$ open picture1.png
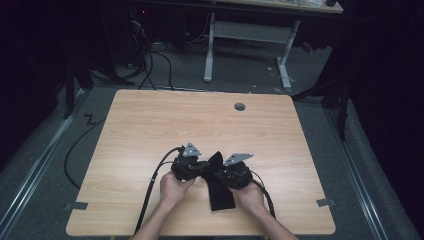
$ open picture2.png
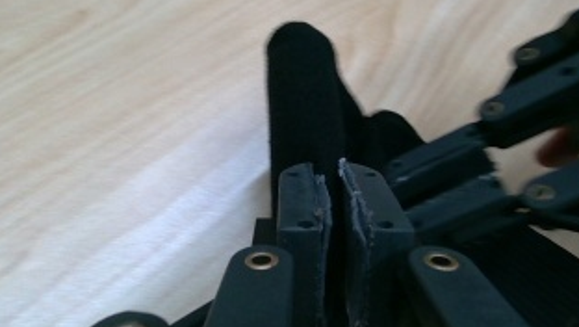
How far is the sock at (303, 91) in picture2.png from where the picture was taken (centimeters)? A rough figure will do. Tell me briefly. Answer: About 11 cm.
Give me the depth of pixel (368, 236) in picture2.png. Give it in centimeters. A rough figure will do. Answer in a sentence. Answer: That's 8 cm.
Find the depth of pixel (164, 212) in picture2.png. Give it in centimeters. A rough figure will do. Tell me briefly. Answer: About 15 cm from the camera.
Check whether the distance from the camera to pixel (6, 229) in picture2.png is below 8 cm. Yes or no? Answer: No.
